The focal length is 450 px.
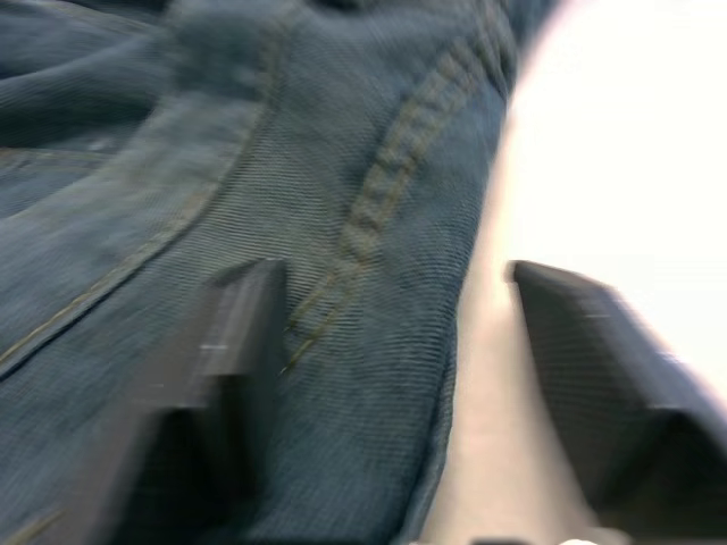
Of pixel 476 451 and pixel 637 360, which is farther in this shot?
pixel 476 451

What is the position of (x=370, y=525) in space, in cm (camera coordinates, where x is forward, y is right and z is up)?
(6.9, 0.1, -3.9)

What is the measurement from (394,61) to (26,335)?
114 mm

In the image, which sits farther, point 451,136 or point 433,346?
point 451,136

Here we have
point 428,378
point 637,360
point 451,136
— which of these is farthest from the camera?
point 451,136

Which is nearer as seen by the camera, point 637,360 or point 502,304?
point 637,360

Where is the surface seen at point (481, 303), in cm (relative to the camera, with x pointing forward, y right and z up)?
(10.6, 2.8, -0.8)

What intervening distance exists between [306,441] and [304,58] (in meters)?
0.101

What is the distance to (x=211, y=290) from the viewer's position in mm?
75

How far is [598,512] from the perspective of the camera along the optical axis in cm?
6.8

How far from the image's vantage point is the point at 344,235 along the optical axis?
105mm

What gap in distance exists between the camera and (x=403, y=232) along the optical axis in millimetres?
102

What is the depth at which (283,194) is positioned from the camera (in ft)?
0.369

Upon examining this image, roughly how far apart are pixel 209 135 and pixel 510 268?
92 mm

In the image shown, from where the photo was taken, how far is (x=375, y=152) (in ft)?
0.380

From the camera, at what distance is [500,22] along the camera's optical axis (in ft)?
0.475

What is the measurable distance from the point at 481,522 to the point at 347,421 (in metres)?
0.033

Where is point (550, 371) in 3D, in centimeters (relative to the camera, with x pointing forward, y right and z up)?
(7.9, 3.3, -1.8)

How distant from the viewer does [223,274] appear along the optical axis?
8.1cm

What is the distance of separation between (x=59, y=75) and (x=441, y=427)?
17.7 cm

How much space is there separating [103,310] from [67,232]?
0.037 m

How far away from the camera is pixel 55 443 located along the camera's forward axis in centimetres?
7.8

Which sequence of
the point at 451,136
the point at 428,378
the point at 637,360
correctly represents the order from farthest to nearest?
1. the point at 451,136
2. the point at 428,378
3. the point at 637,360
